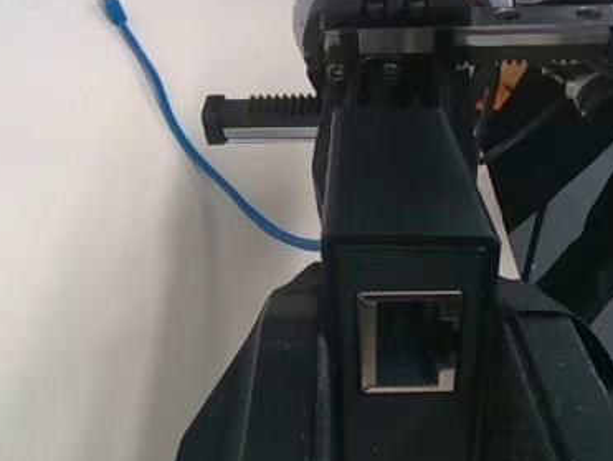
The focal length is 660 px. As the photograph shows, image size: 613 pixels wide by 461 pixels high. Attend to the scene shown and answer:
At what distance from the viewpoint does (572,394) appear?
6.3cm

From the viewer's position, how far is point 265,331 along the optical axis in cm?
7.6

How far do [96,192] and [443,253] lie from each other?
0.281 m

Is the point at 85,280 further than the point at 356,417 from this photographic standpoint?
Yes

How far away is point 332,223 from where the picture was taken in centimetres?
7.7

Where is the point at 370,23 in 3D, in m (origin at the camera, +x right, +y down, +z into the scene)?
(0.016, -0.050, 0.156)

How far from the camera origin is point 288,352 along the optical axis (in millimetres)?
72

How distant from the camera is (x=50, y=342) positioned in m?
0.255

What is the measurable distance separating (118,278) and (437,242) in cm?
23.7

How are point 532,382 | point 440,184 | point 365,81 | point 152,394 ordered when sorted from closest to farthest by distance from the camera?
point 532,382 → point 440,184 → point 365,81 → point 152,394

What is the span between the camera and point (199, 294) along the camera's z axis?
0.294 m

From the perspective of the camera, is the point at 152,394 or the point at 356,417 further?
the point at 152,394

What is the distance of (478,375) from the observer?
76 millimetres

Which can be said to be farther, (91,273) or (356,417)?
(91,273)

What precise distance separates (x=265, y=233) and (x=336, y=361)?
25.9cm

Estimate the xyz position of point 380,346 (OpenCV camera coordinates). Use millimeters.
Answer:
(9, 14, 77)

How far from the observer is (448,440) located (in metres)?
0.078

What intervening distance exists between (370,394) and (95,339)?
0.674 feet

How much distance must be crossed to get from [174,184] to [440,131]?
0.850 ft

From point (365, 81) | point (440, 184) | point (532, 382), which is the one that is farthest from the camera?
point (365, 81)

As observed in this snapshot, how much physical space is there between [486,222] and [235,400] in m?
0.035

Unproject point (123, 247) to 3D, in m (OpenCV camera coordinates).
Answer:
(-0.084, 0.008, 0.304)

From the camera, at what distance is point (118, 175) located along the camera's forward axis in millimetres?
342
